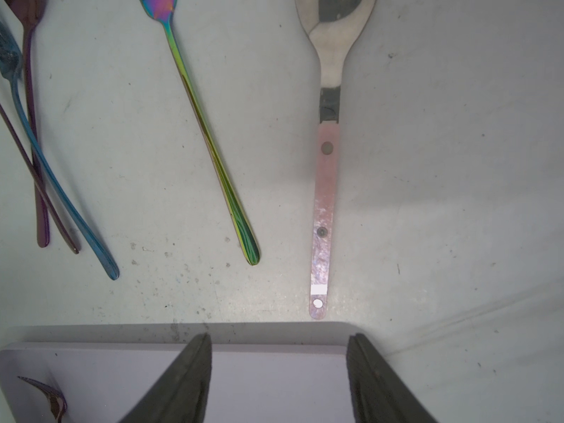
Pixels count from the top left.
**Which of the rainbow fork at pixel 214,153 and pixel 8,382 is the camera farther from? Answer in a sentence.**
From the camera's viewpoint, the farther of the rainbow fork at pixel 214,153 and pixel 8,382 is pixel 8,382.

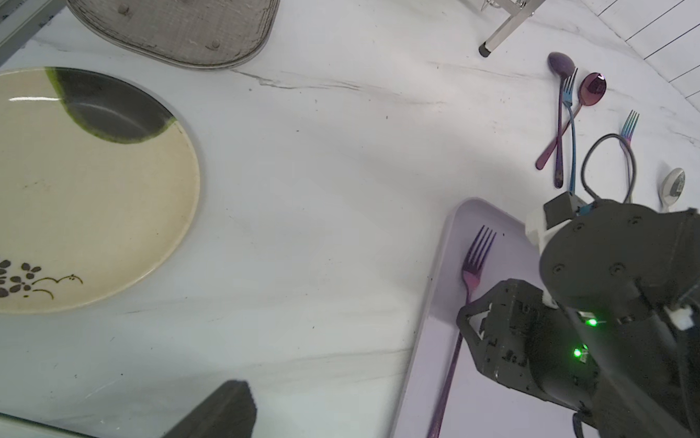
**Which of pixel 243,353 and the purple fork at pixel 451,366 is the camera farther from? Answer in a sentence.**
From the camera's viewpoint, the farther of pixel 243,353 and the purple fork at pixel 451,366 is the purple fork at pixel 451,366.

